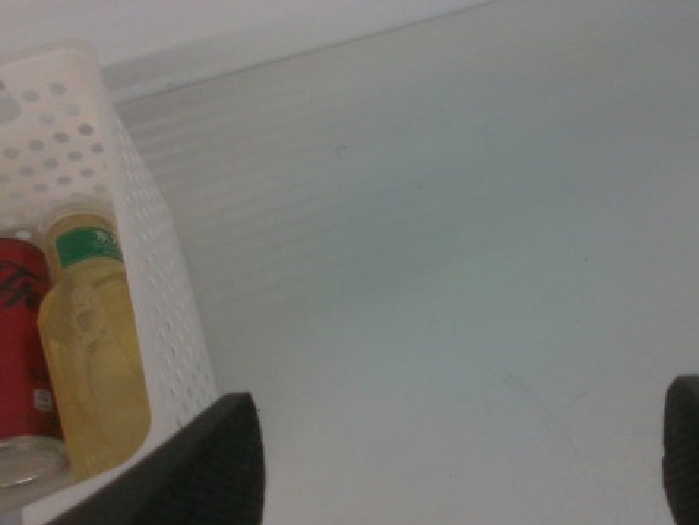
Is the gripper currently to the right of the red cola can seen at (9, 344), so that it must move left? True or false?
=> true
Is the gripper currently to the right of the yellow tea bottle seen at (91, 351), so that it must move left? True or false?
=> true
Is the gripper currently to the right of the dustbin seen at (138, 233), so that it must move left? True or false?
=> true
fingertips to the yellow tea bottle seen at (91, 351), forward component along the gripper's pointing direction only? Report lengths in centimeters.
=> It's 19.9 cm.
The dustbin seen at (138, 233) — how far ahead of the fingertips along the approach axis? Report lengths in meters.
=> Approximately 0.204 m.
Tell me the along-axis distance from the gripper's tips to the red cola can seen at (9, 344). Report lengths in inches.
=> I'd say 8.0 in.
